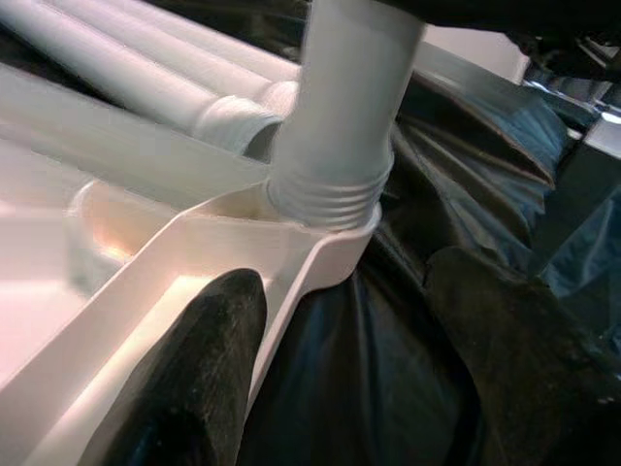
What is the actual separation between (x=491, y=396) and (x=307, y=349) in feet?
0.32

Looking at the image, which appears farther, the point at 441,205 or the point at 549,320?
the point at 441,205

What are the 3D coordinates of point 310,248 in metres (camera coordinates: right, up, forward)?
(-0.002, -0.005, 0.157)

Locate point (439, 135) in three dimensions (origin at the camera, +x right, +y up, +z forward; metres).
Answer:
(0.110, 0.089, 0.352)

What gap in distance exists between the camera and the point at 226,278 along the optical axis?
0.09 m

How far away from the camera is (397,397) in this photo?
6.09 inches

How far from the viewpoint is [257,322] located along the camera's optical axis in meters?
0.08

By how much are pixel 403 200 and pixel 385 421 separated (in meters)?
0.14

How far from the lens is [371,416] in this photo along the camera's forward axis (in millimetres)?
147

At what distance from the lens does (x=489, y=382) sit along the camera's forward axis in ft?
0.24

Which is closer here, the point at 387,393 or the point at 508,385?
the point at 508,385

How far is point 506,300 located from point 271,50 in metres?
0.33

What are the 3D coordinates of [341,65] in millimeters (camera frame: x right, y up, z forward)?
(8, 55, 127)

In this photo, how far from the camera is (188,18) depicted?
341 millimetres

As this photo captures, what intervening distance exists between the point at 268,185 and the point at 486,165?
24.1 centimetres

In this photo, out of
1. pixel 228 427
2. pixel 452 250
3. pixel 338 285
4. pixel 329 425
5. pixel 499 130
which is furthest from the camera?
pixel 499 130

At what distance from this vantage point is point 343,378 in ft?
0.51

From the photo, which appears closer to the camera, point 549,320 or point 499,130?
point 549,320

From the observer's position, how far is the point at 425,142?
0.32 metres

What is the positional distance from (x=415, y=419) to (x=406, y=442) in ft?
0.03

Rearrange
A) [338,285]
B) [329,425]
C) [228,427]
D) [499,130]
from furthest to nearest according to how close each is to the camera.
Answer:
[499,130] → [338,285] → [329,425] → [228,427]

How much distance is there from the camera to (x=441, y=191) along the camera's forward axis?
252 millimetres

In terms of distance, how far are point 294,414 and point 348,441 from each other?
21 millimetres
